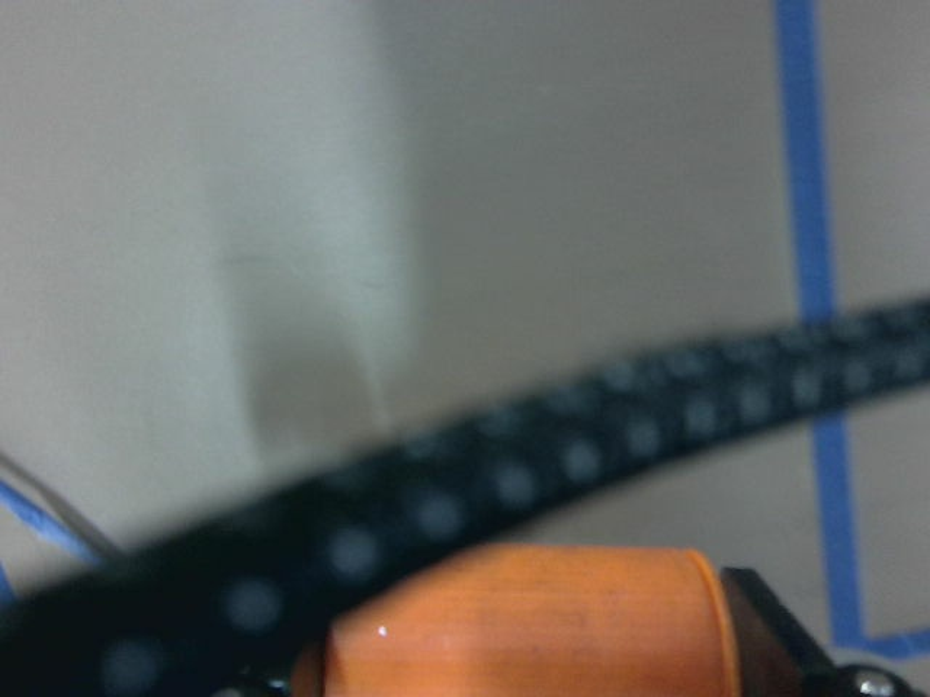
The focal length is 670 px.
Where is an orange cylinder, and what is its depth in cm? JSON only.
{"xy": [509, 620], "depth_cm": 12.6}
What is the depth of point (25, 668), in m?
0.124
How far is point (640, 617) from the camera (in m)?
0.126
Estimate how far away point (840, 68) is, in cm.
16.6
